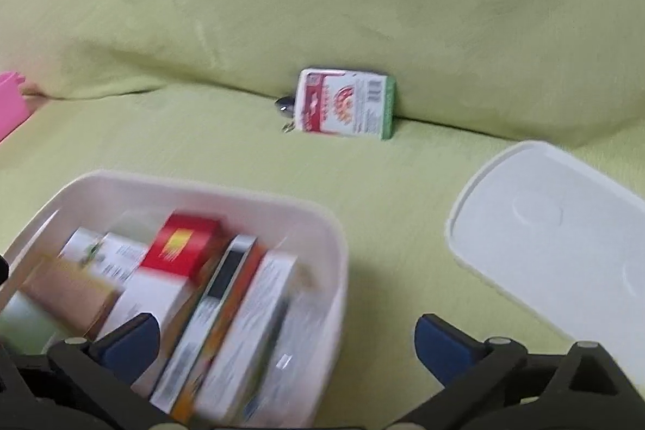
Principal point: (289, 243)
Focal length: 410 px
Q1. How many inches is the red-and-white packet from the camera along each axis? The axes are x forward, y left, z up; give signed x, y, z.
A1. 19.5, -2.9, 5.7

